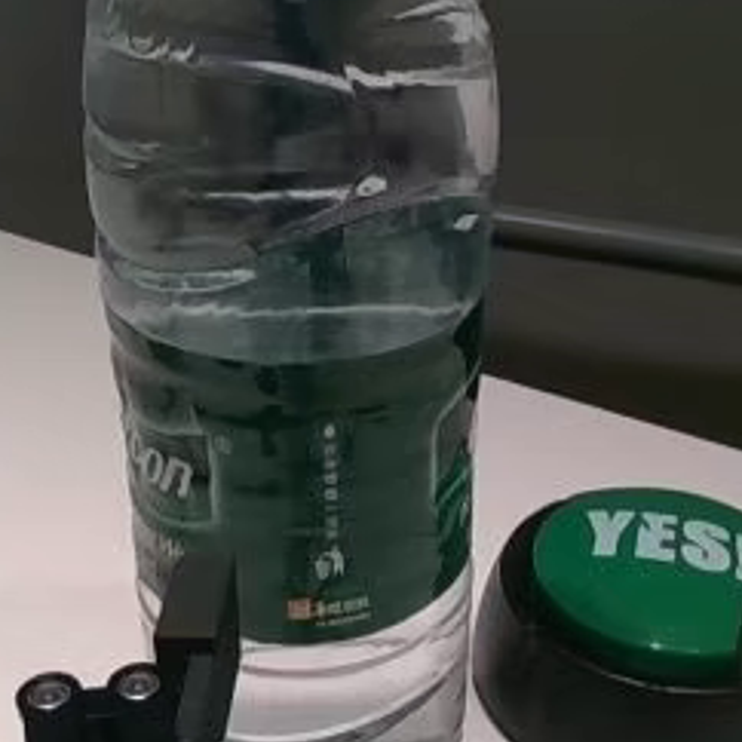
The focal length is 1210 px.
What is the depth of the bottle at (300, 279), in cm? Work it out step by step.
Physical size ≈ 5.6 cm
Endpoints: (99, 279), (485, 279)
Size in pixels = 485 - 99 = 386 px
Distance = focal length × physical size / size in pixels = 1210 × 5.6 / 386 = 17.6 cm
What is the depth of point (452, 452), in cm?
18.9
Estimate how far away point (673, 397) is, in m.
0.813
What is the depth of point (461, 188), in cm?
16.6
